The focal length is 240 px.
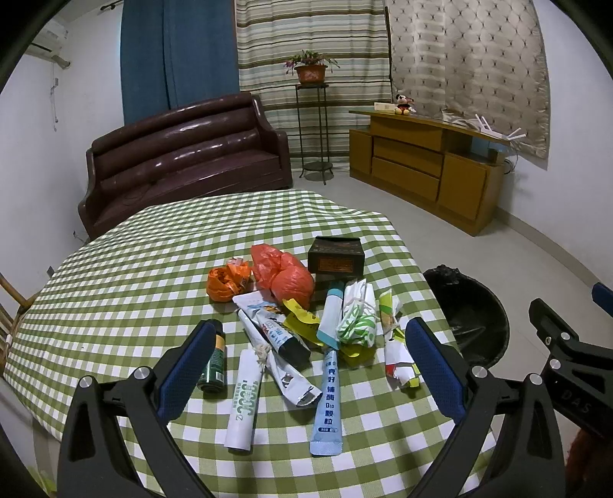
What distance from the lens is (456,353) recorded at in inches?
2.89

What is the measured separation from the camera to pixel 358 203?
1.646m

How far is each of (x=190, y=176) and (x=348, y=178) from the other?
1360mm

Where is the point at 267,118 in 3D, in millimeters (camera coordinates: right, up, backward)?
(-413, 1364, -1999)

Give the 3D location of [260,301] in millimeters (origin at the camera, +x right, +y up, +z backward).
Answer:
(-49, -44, -227)

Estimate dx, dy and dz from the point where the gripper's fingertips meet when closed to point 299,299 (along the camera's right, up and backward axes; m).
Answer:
(-0.008, -0.002, -0.072)

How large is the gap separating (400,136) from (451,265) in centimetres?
92.9

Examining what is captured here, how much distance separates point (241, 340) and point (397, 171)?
1702mm

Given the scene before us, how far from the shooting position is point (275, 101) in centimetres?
189.8

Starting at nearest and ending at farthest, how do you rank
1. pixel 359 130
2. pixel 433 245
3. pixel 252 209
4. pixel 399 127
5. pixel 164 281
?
pixel 164 281, pixel 252 209, pixel 433 245, pixel 399 127, pixel 359 130

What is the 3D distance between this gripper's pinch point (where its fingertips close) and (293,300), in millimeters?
61

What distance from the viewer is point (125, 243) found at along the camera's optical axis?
36.6cm

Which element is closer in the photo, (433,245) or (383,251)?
(383,251)

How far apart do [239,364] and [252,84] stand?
97.20 inches

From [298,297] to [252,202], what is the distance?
32.8 cm

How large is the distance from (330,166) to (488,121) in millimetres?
1465

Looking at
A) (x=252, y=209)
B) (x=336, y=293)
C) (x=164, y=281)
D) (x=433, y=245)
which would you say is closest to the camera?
(x=336, y=293)

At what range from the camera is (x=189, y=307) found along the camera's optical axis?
23.4 cm

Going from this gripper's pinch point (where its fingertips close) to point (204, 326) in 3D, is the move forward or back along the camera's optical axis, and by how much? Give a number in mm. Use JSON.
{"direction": "back", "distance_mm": 34}

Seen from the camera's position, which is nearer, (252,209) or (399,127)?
(252,209)

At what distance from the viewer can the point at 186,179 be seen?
4.968ft

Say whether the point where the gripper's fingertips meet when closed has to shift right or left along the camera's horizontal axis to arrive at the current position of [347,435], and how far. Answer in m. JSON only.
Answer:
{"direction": "right", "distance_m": 0.026}

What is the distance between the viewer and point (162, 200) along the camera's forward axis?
1408mm

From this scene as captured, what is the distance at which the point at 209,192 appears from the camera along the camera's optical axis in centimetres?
160.7

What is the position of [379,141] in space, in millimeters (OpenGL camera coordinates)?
(533, 888, -1587)

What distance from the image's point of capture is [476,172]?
1022mm

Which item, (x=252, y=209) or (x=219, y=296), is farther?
(x=252, y=209)
